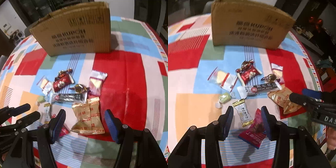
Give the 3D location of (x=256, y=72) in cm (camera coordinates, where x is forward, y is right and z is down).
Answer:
(20.1, 1.2, -2.8)

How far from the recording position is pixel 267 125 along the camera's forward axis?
0.270 ft

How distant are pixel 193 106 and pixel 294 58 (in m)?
0.40

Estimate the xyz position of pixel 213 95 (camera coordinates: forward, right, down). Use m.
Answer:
(0.163, -0.088, 0.025)

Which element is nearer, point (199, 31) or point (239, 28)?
point (239, 28)

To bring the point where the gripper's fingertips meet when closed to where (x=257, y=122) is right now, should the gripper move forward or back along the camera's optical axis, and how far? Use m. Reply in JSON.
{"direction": "forward", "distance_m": 0.029}

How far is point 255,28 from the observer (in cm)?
18.6

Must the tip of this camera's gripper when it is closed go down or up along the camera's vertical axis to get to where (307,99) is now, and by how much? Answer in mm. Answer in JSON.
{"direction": "up", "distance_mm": 18}

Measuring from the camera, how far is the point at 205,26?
0.860 feet

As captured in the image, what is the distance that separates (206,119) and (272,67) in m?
0.23

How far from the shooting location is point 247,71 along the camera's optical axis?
0.626 ft

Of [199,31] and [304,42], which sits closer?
[199,31]

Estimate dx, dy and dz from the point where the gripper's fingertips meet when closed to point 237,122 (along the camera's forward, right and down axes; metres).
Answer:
(0.026, -0.021, 0.043)

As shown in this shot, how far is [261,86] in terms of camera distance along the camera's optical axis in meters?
0.19

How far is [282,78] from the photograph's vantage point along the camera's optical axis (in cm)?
22.9

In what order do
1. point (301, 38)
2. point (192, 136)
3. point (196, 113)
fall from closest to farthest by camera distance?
point (192, 136) → point (196, 113) → point (301, 38)

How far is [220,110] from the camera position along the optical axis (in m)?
0.15

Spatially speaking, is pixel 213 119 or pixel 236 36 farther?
pixel 236 36

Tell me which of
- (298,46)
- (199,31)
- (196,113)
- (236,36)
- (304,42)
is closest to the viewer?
(196,113)

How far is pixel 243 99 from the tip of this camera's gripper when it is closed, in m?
0.04

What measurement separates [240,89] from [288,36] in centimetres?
47.3

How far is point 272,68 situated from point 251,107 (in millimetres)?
131

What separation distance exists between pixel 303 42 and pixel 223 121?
2.79 metres

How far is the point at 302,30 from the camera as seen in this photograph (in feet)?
5.24

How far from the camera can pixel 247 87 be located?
18.0 centimetres

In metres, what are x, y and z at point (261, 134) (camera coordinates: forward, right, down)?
(0.135, 0.021, 0.101)

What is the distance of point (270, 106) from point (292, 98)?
70 millimetres
